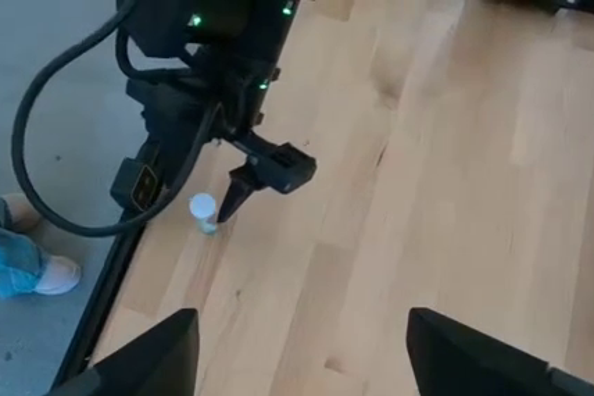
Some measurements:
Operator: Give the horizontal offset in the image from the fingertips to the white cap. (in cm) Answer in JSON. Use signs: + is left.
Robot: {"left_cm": 6.9}
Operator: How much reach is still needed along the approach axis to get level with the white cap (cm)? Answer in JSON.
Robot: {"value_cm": 34.6}
